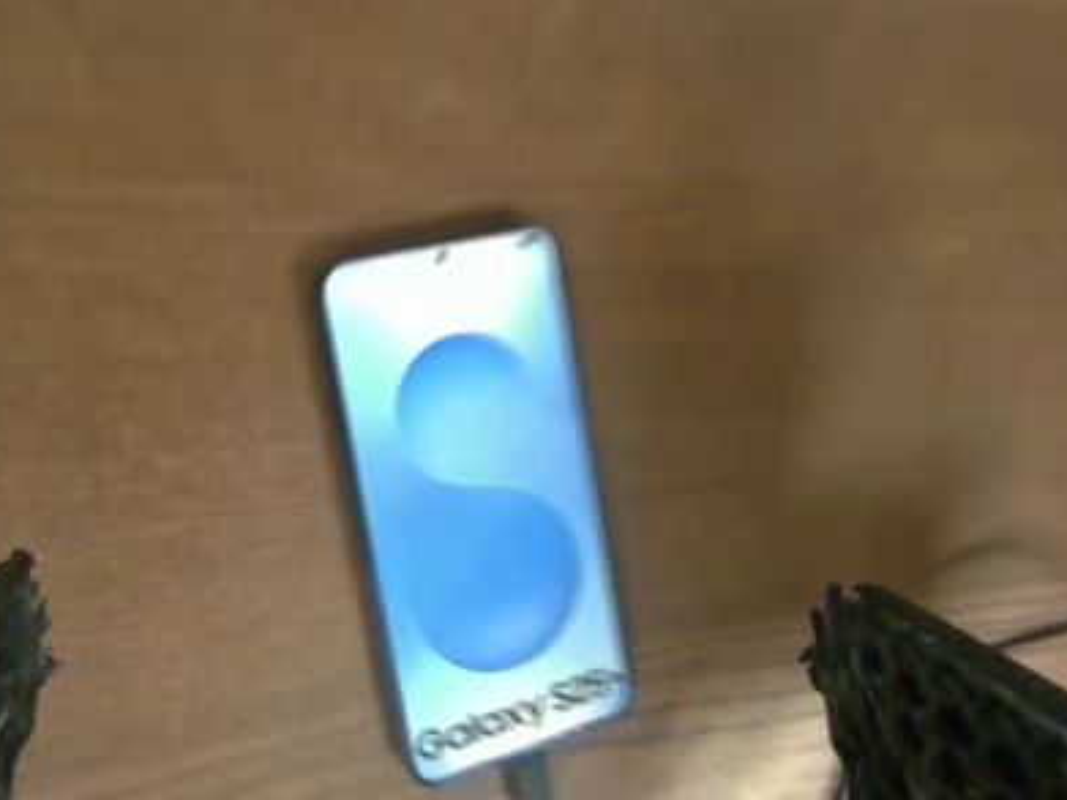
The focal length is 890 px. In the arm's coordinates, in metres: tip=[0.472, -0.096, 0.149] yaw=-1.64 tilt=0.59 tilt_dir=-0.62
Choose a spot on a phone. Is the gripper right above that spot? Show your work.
Phone: at (448, 323)
Going straight down, the gripper lands at: (250, 446)
Error right in the picture ≈ 0.056 m
Error up in the picture ≈ 0.036 m
Picture right, in the arm's axes = (cos(yaw), sin(yaw)) = (cos(-1.64), sin(-1.64)) = (-0.069, -0.998)
Picture up, in the arm's axes = (-sin(yaw), cos(yaw)) = (0.998, -0.069)
Move = error right × picture right + error up × picture up = 0.056 × (-0.069, -0.998) + 0.036 × (0.998, -0.069) = (0.032, -0.058) m
Goal = tip + move = (0.472, -0.096) + (0.032, -0.058) = (0.504, -0.154) m
Distance to move = √(0.032² + (-0.058)²) = 0.066 m
Lined up (within 0.02 m)? 0.066 ≥ 0.02, so no
